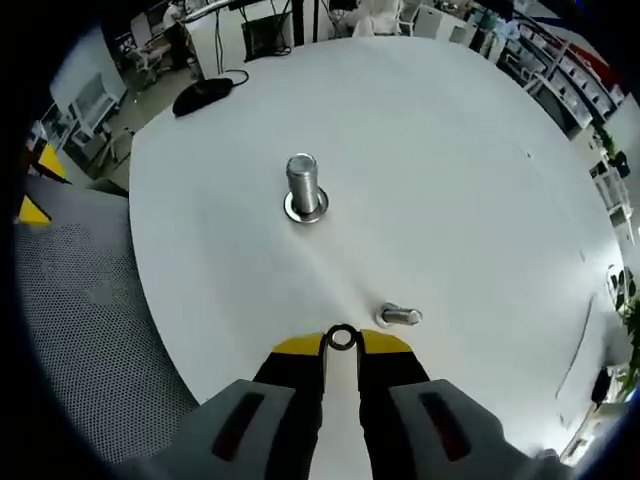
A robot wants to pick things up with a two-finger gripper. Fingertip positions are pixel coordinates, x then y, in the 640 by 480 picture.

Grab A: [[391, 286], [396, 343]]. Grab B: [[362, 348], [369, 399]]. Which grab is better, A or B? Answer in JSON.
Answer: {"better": "A", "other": "misses"}

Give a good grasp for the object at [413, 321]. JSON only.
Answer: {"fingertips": [[395, 336], [399, 293]]}

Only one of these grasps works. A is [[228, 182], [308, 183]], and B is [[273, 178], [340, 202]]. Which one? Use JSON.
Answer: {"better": "B", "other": "finger_hits_object"}

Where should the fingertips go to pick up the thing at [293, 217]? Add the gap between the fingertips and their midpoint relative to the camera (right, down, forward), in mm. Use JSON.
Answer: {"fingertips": [[261, 191], [349, 189]], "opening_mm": 66, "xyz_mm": [-20, -37, 150]}

